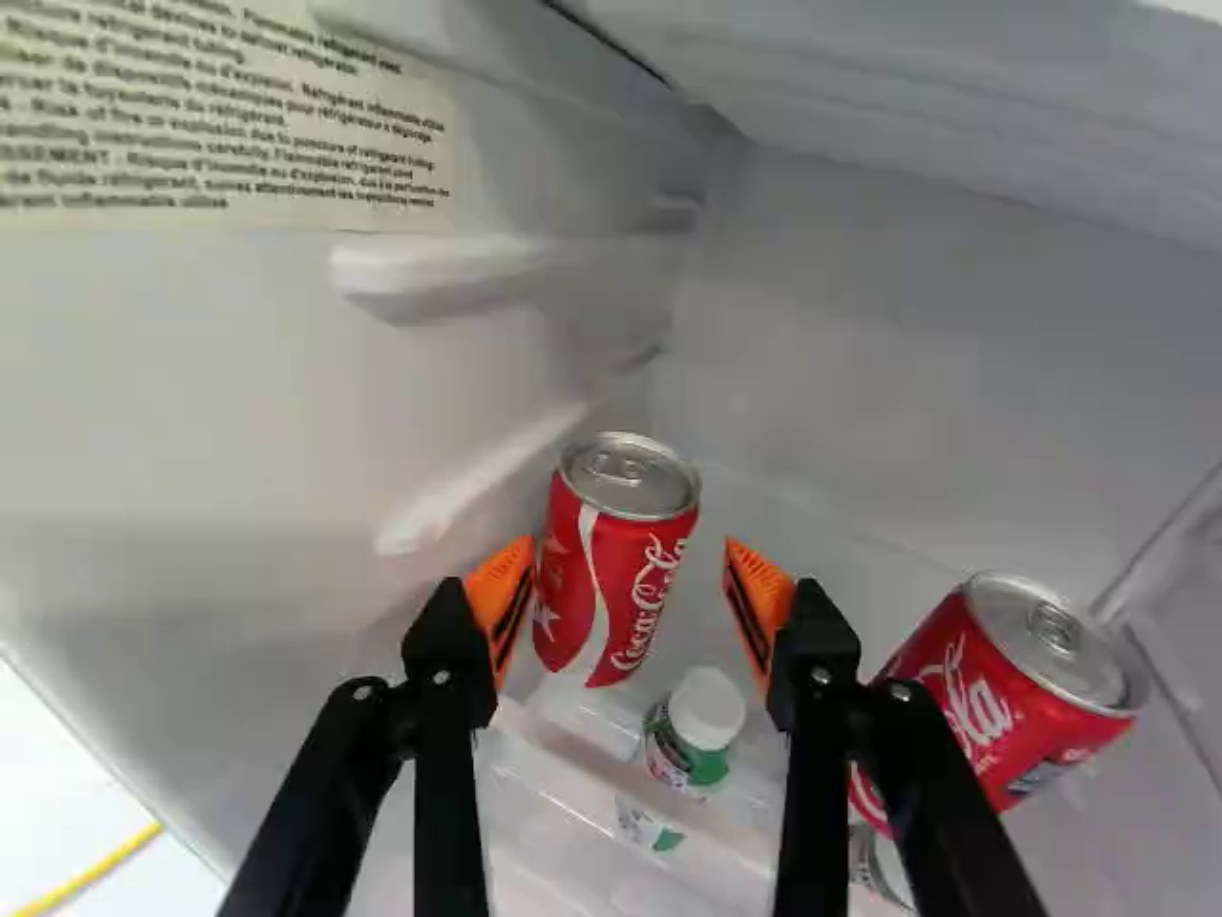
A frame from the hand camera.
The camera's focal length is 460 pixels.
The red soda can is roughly 0.05 meters across.
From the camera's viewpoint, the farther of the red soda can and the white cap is the white cap.
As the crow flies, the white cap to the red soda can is 0.14 meters.
